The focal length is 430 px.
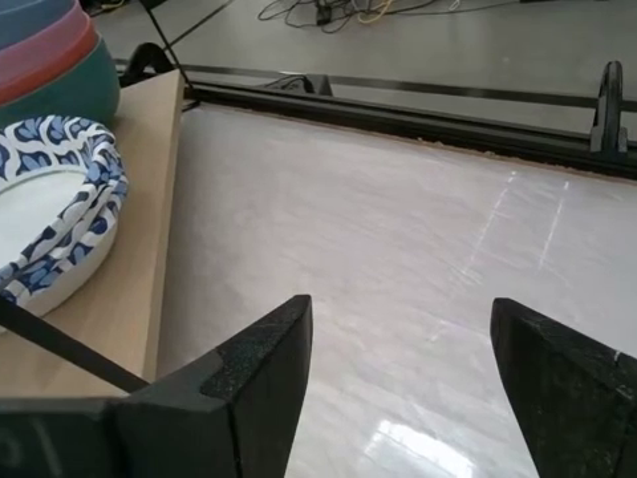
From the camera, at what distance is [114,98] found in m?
0.472

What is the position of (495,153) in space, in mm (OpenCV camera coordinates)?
(147, -71, 343)

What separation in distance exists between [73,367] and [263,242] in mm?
156

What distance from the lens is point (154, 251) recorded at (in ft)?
1.081

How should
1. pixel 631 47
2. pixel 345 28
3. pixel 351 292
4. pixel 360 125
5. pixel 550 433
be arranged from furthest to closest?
pixel 345 28 → pixel 631 47 → pixel 360 125 → pixel 351 292 → pixel 550 433

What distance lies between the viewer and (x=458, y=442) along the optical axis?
0.212 meters

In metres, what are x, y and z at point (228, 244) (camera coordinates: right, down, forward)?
(-0.075, 0.005, 0.379)

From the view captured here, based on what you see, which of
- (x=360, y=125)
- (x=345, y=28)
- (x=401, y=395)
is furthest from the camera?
(x=345, y=28)

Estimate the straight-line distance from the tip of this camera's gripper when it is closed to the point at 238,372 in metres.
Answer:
0.051

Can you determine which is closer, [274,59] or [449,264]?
[449,264]

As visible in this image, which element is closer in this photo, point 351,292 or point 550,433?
point 550,433

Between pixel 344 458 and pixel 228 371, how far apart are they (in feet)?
0.611

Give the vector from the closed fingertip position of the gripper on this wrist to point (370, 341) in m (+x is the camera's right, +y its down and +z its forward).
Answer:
(0.011, 0.046, 0.162)

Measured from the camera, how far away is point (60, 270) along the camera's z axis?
0.885 feet

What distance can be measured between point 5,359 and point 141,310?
9.2 cm

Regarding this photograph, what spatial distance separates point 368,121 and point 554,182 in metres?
0.183

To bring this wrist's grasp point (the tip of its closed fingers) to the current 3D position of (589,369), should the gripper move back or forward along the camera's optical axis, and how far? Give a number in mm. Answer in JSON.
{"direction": "back", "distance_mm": 46}

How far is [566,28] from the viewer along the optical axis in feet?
6.600

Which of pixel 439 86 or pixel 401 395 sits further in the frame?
pixel 439 86

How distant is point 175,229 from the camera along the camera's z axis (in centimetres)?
42.1

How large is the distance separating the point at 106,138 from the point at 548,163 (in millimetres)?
326

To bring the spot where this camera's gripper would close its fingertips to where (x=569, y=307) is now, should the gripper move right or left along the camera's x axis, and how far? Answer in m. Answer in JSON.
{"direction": "right", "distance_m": 0.126}

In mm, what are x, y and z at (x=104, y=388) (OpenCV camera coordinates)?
(-124, 87, 262)

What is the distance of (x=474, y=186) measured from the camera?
12.83 inches

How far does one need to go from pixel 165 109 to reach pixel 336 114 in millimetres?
189

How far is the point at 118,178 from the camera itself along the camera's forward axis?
0.299 m

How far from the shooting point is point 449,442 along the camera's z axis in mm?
214
